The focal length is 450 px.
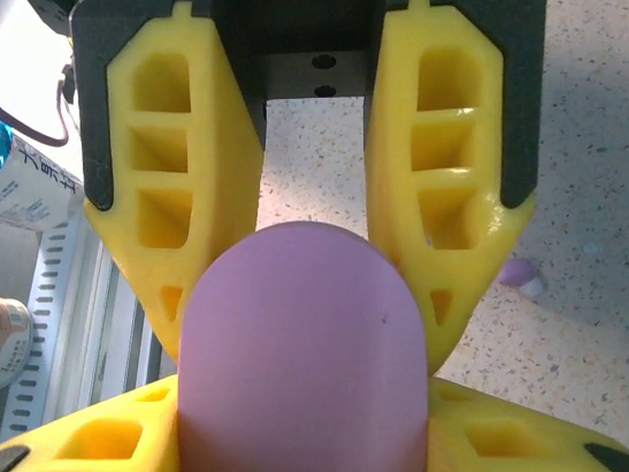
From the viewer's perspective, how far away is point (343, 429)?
0.228 ft

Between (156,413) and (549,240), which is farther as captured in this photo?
(549,240)

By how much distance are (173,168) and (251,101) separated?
32 mm

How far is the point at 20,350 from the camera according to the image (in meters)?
0.343

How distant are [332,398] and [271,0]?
83 millimetres

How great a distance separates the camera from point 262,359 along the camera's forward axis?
0.232 feet

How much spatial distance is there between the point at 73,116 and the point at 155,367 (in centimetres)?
26.2

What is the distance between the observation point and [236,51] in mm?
95

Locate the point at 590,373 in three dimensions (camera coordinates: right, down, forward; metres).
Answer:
(0.150, 0.075, 0.250)

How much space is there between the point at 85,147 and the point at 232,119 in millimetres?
29

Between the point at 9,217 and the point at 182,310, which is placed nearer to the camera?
the point at 182,310

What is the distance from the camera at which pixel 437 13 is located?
0.074 metres

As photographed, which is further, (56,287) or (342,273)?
(56,287)

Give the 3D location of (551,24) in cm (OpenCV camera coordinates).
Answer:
(16.4, -14.7, 31.5)

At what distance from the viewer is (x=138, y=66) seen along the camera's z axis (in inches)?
3.06

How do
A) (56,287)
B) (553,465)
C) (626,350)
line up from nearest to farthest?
1. (553,465)
2. (626,350)
3. (56,287)

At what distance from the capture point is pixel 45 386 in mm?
342

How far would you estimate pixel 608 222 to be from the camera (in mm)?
269

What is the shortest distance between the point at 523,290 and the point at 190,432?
9.45 inches

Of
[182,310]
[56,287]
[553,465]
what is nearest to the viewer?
[553,465]

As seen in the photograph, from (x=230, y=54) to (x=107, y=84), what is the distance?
0.025 m

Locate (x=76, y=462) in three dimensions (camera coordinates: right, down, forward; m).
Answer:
(-0.032, 0.030, 0.059)

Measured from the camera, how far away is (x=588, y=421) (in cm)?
24.4
